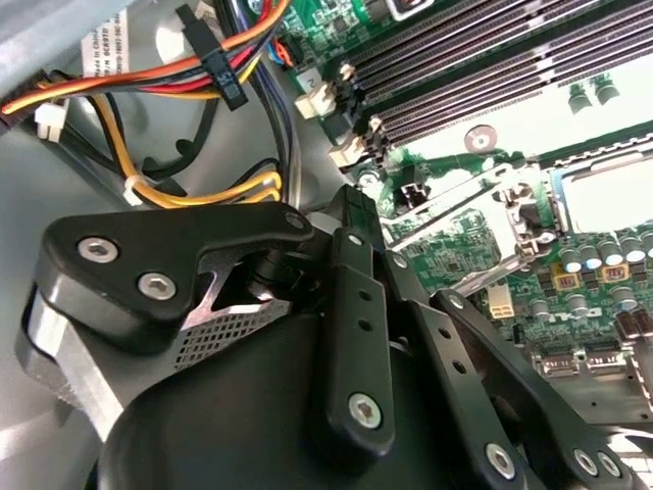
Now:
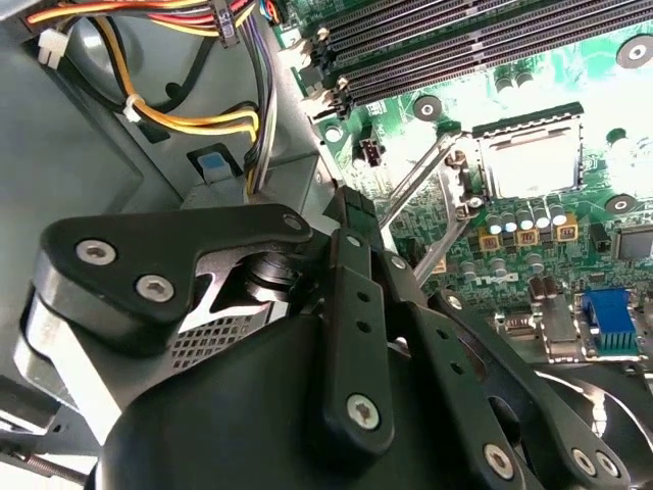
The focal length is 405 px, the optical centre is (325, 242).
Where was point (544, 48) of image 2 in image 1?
[635, 55]
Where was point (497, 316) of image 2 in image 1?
[576, 353]
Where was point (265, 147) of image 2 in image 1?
[291, 198]
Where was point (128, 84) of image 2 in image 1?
[125, 163]
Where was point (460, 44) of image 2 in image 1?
[522, 63]
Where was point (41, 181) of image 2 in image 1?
hidden
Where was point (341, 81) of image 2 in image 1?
[373, 121]
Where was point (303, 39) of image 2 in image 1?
[324, 82]
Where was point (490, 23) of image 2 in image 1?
[561, 33]
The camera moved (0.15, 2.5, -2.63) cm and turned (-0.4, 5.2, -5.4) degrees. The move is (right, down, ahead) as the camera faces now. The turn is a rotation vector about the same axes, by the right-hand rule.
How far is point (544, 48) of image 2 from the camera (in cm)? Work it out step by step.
Match in image 1: (635, 55)
Lens distortion: small
Without the rotation = (635, 55) rotated by (0.4, -5.2, 5.4) degrees = (596, 90)
Parallax in x = 596 − 544 = 52 px
Pixels from centre = 596 − 325 = 271 px
Depth = (focal length × move right − pixels from centre × move ahead) / parallax = (405 × 0.15 − 271 × (-2.63)) / 52 = (60.75 − (-712.73)) / 52 = 773.48 / 52 = 14.9 cm
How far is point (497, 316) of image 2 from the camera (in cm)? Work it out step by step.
Match in image 1: (576, 353)
Lens distortion: small
Without the rotation = (576, 353) rotated by (0.4, -5.2, 5.4) degrees = (517, 365)
Parallax in y = 365 − 316 = 49 px
Pixels from centre = 365 − 242 = 123 px
Depth = (focal length × move down − pixels from centre × move ahead) / parallax = (405 × 2.5 − 123 × (-2.63)) / 49 = (1012.5 − (-323.49)) / 49 = 1335.99 / 49 = 27.3 cm
